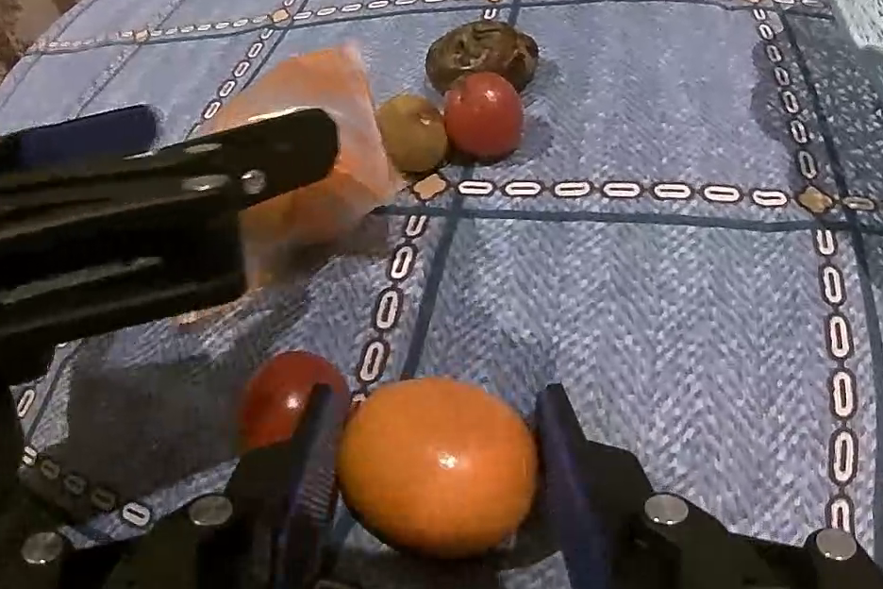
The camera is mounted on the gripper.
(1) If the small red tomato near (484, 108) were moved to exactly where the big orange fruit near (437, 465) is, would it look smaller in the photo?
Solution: no
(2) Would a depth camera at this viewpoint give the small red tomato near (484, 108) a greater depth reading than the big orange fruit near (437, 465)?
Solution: yes
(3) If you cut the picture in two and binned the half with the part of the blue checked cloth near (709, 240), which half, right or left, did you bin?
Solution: right
